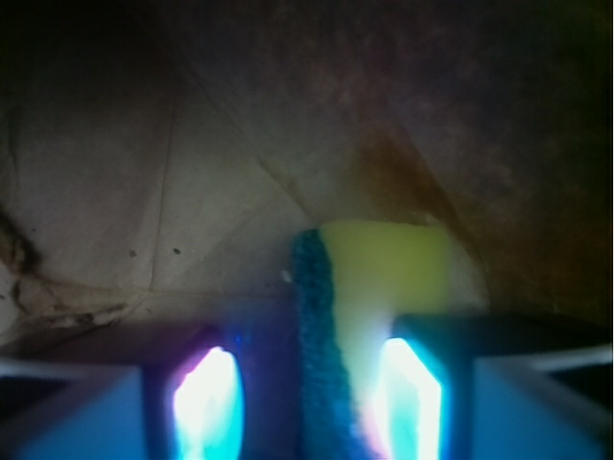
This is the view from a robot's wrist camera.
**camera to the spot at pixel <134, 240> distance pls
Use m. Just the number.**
0.066

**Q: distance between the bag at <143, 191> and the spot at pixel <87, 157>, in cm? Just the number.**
1.3

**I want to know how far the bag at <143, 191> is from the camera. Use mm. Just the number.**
67

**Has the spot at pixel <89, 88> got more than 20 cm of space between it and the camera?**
no

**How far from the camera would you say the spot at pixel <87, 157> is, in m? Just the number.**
0.064

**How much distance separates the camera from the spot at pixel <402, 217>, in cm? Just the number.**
7.3

